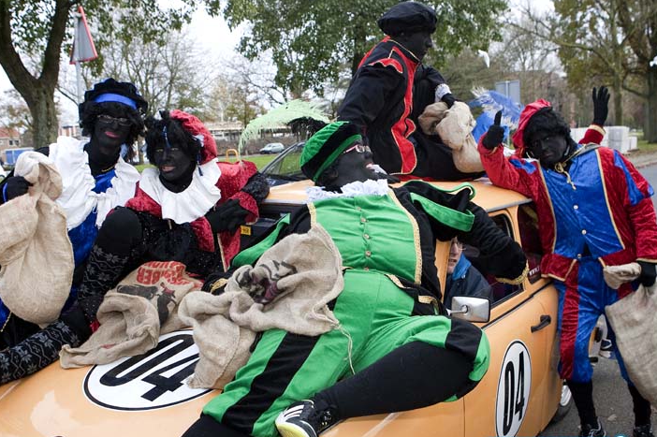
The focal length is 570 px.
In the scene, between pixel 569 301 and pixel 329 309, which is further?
pixel 569 301

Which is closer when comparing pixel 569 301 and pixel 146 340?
pixel 146 340

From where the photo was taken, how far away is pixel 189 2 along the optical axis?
9.81m

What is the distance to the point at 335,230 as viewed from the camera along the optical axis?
2254 millimetres

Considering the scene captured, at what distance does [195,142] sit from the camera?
111 inches

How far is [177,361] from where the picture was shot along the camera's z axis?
7.21 ft

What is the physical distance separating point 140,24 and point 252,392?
10.3m

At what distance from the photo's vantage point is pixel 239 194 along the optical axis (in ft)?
9.27

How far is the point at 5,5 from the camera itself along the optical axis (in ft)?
26.9

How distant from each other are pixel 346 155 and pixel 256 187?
21.0 inches

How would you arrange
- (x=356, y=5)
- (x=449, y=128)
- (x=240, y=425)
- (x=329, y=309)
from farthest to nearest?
(x=356, y=5) > (x=449, y=128) > (x=329, y=309) > (x=240, y=425)

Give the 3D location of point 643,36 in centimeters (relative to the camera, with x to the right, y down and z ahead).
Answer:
(1629, -939, 2903)

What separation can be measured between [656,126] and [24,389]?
36.0 meters

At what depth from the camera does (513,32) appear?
2776cm

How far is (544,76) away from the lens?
128ft

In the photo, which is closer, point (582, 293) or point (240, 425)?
point (240, 425)

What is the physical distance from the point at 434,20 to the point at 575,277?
1.95 m

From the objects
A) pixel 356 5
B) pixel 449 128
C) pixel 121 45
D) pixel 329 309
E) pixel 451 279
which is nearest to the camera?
pixel 329 309

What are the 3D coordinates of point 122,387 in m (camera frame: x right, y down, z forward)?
(-0.74, 0.60, 2.04)

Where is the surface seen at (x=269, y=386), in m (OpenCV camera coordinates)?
(-0.19, 0.53, 1.80)

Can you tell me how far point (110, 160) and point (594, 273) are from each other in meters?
2.56

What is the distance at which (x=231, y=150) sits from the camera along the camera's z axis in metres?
3.82

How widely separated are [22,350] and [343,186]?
146 cm
